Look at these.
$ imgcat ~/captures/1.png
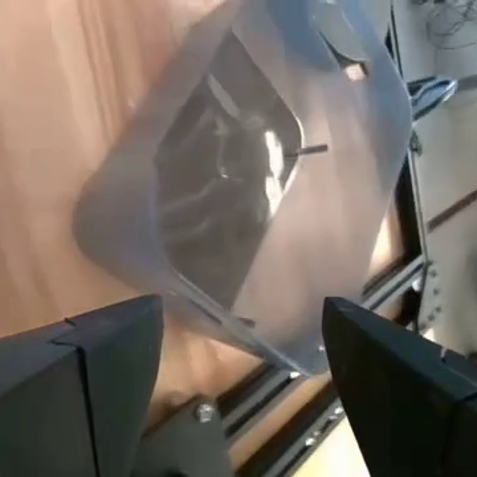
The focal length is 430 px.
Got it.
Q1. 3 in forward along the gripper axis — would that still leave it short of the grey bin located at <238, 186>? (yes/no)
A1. Yes

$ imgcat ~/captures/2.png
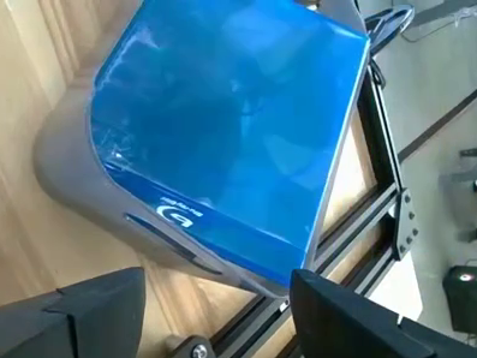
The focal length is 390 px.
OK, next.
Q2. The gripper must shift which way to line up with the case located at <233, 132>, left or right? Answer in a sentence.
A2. For the case located at <233, 132>, it's right.

